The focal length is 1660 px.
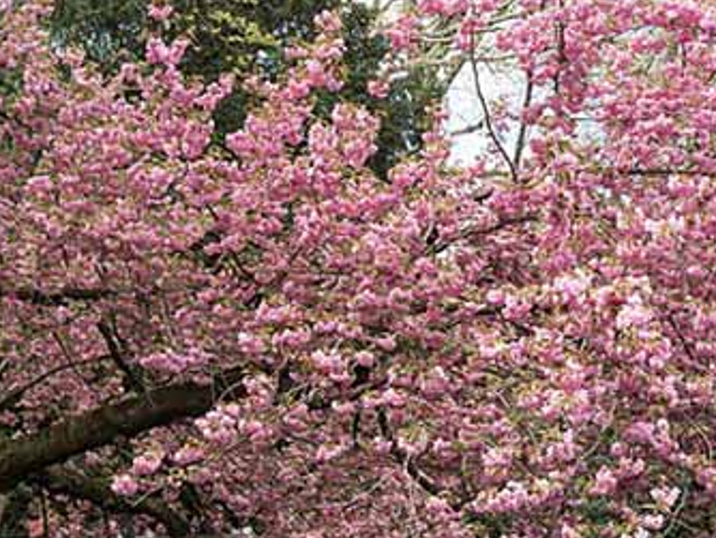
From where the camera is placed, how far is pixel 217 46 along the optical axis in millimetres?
21206

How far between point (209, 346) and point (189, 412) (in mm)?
936

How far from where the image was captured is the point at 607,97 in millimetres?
9546

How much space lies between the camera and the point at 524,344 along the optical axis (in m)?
8.55

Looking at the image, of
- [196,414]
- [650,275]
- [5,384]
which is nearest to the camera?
[650,275]

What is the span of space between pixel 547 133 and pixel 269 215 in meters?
1.98

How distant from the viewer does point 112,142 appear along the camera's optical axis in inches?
434

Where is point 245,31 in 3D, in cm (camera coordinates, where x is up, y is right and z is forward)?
(291, -139, 2076)

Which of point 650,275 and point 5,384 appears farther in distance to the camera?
point 5,384

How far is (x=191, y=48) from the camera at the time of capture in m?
19.5

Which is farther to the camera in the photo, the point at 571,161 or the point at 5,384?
the point at 5,384

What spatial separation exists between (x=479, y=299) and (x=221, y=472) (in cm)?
343

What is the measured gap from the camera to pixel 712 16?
9275mm

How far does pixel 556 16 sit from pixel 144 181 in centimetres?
291

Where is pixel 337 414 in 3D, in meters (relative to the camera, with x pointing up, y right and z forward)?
(-0.91, -0.13, 10.30)

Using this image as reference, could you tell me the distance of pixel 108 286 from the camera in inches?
454

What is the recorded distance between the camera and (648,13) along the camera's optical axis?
9.45 metres

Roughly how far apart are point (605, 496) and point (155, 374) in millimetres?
3753

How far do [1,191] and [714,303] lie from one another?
5857 millimetres

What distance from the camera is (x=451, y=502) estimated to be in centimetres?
1099

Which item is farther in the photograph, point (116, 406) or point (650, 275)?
point (116, 406)

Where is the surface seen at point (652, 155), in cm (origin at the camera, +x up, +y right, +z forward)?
(63, 164, 943)

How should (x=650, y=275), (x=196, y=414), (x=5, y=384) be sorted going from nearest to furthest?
(x=650, y=275) → (x=196, y=414) → (x=5, y=384)
